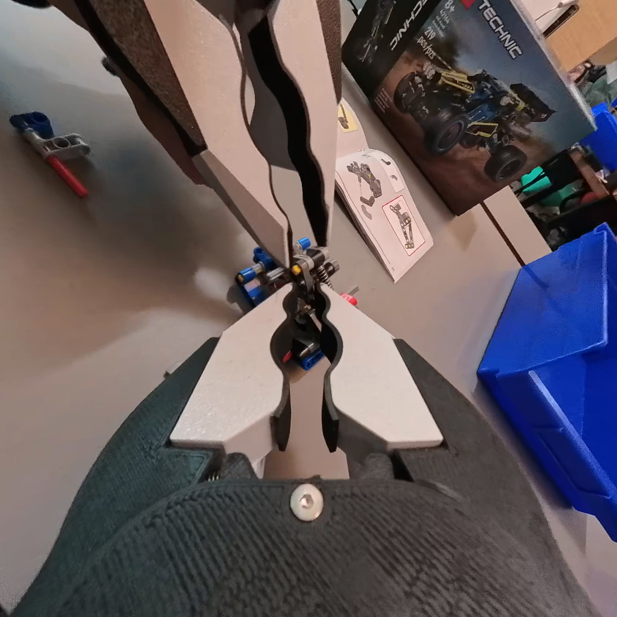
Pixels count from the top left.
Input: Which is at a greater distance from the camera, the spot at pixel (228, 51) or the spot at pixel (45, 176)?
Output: Looks like the spot at pixel (45, 176).
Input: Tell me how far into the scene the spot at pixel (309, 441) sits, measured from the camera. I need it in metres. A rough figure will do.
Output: 0.17 m or so.
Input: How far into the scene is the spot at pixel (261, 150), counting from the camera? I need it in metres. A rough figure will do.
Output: Roughly 0.16 m.
